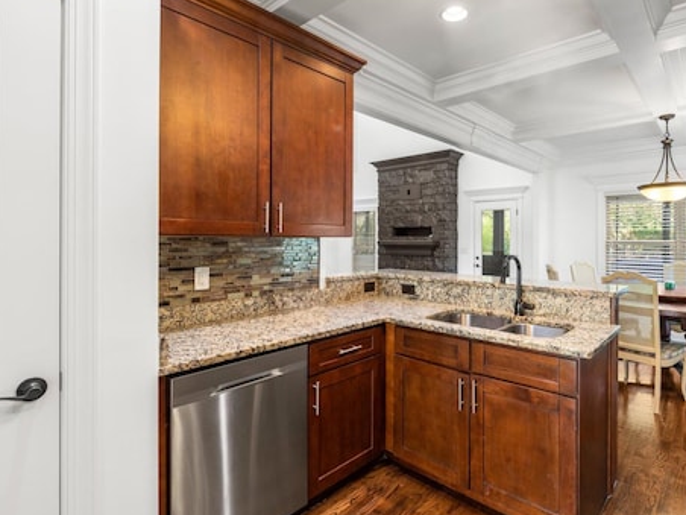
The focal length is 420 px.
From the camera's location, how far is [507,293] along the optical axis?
2566 mm

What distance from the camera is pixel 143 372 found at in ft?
5.04

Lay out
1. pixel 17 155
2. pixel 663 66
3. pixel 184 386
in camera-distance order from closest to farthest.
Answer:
pixel 17 155 → pixel 184 386 → pixel 663 66

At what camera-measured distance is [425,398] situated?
225cm

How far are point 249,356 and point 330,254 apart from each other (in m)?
5.74

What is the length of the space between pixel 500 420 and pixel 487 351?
0.31 m

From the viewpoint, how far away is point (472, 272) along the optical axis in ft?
20.1

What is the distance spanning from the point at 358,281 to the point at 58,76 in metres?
2.17

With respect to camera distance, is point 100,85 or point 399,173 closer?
point 100,85

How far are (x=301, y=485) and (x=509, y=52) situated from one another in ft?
10.2

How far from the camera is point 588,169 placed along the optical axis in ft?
19.2

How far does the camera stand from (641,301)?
3.13 metres

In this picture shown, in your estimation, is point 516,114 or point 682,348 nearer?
point 682,348

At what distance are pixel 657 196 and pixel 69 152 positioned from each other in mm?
4741

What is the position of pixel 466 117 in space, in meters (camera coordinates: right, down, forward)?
(1.32, -1.48, 4.29)

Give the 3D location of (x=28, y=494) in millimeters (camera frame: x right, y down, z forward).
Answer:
(-921, 698, 1391)

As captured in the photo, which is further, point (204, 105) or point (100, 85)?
point (204, 105)

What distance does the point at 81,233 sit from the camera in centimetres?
140

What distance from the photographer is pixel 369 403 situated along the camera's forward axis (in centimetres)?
236

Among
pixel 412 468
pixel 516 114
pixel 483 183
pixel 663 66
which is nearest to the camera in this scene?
pixel 412 468

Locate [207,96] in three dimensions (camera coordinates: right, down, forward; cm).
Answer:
(-58, -70, 188)

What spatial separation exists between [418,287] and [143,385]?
1959 mm

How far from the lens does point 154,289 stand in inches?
61.5
